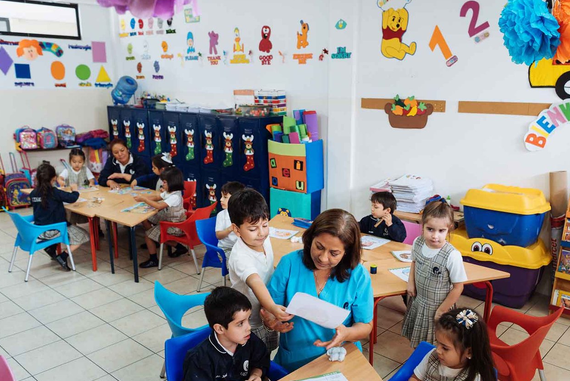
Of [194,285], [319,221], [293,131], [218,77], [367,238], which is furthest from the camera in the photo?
[218,77]

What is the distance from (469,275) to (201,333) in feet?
6.04

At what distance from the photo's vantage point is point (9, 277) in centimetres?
496

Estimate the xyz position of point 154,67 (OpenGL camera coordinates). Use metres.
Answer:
(-2.17, 2.05, -7.89)

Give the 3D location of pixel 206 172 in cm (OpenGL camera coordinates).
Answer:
(-112, 25, -669)

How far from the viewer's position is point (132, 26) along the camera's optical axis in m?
8.07

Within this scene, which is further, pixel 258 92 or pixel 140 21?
pixel 140 21

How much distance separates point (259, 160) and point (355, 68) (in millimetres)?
1655

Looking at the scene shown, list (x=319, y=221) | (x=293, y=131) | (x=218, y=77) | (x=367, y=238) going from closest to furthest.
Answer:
(x=319, y=221), (x=367, y=238), (x=293, y=131), (x=218, y=77)

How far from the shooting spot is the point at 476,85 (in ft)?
14.5

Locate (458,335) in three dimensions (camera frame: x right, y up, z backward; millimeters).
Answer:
(710, -591, -1859)

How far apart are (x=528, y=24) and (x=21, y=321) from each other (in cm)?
428

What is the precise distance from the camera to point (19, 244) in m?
5.03

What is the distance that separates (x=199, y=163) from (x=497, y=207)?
165 inches

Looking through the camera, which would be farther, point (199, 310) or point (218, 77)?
point (218, 77)

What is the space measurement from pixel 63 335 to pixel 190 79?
15.0 ft

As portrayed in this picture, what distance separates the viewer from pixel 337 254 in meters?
1.96

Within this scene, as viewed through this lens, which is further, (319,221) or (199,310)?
(199,310)

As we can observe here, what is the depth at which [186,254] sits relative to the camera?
18.2 ft

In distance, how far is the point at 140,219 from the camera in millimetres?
4534

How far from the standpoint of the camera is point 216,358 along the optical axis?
6.57 ft

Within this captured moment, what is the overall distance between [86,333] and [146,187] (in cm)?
243

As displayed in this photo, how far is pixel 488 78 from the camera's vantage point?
4.33 meters
